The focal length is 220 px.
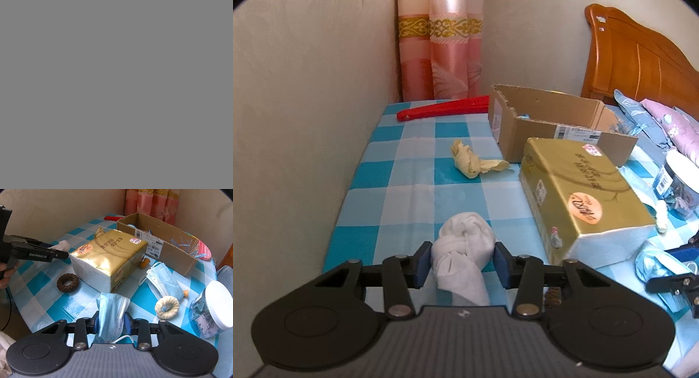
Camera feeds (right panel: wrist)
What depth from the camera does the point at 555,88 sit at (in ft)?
3.602

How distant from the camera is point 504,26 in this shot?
2.758 ft

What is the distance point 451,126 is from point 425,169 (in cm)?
13.1

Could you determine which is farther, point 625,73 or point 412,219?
point 625,73

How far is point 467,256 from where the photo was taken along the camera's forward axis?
12.8 cm

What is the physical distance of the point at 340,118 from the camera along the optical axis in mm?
220

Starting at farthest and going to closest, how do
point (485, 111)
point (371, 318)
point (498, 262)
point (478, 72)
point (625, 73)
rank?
1. point (625, 73)
2. point (478, 72)
3. point (485, 111)
4. point (498, 262)
5. point (371, 318)

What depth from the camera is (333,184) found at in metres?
0.207

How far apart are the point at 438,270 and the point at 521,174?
169mm

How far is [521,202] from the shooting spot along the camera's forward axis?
23.5cm

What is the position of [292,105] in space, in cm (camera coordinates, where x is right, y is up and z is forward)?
(-13.8, 7.3, 12.3)

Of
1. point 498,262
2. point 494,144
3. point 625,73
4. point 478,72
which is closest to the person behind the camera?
point 498,262

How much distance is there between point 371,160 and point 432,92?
37.5 cm

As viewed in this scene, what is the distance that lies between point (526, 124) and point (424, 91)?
43.1cm

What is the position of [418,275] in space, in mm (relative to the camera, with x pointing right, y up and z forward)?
(-22, -39, 101)

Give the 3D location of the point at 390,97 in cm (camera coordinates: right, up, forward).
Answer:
(-17.8, 24.0, 46.7)

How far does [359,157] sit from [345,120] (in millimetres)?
65

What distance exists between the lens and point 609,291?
0.194ft

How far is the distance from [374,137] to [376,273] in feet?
0.999

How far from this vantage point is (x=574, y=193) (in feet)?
0.514

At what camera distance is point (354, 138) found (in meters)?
0.270

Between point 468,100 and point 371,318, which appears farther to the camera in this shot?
point 468,100

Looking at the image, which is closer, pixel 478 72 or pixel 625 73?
pixel 478 72
